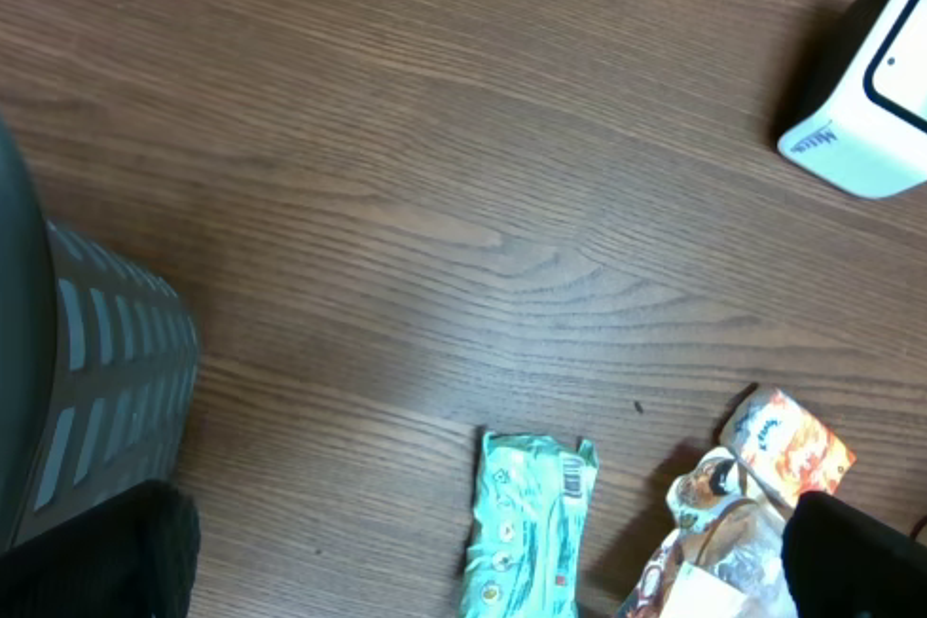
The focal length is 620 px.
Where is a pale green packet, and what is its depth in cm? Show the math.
Pixel: (533, 476)
Edge pixels: (475, 533), (578, 547)
Span in pixels = √((578 − 475)² + (547 − 533)²) = 104 px
Actual span ≈ 6.2 cm
Distance from the camera = focal length × actual span / span in pixels = 620 × 6.2 / 104 = 37.0 cm
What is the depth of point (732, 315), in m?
0.419
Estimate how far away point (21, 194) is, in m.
0.101
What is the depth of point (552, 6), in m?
0.407
